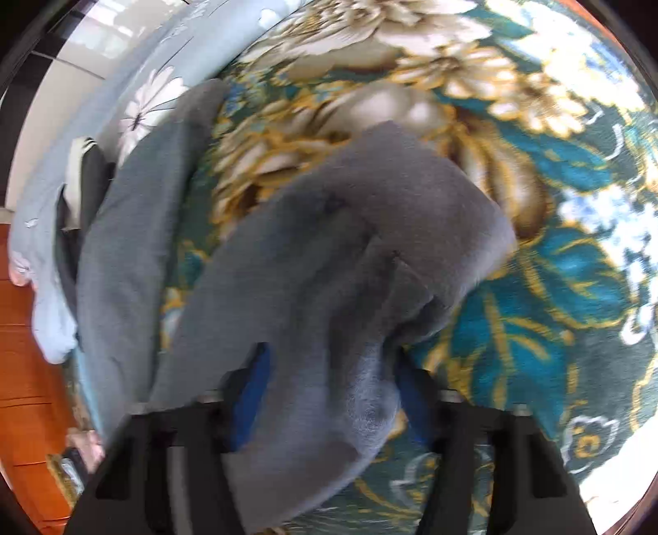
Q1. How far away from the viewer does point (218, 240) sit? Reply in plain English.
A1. Measured from the camera, point (218, 240) is 18.7 centimetres away.

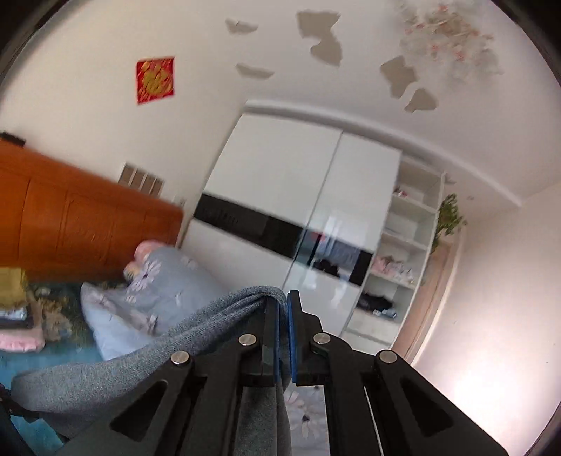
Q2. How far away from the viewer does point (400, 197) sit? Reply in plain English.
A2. Measured from the camera, point (400, 197) is 161.7 centimetres away.

